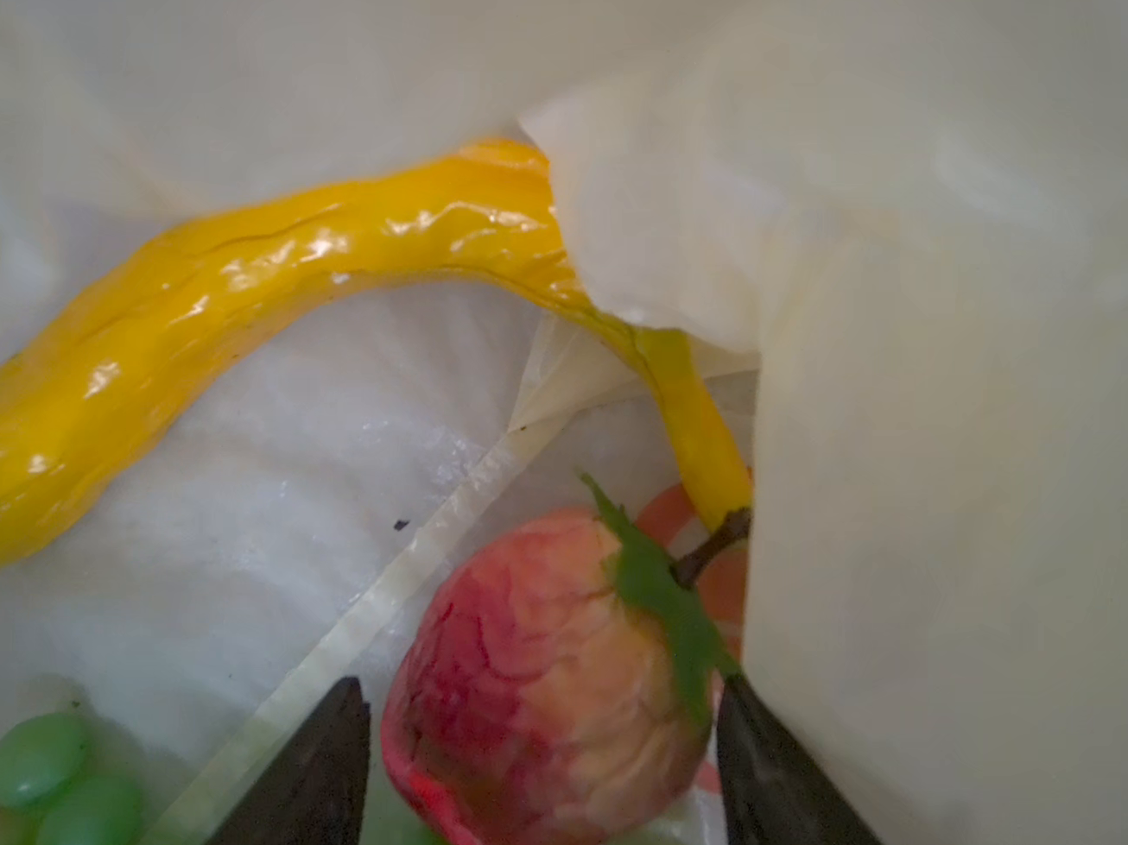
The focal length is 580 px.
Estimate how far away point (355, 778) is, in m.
0.085
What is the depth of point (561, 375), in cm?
13.2
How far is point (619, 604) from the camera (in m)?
0.096
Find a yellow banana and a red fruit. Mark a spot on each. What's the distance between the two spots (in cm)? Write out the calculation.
Yellow banana: at (81, 402), depth ≈ 12.0 cm
Red fruit: at (542, 734), depth ≈ 9.0 cm
Offset across the image ≈ 10.6 cm
Depth offset = 12.0 - 9.0 = 3.0 cm
Distance = √(offset across the image² + depth offset²) = √(10.6² + 3.0²) = 11.0 cm
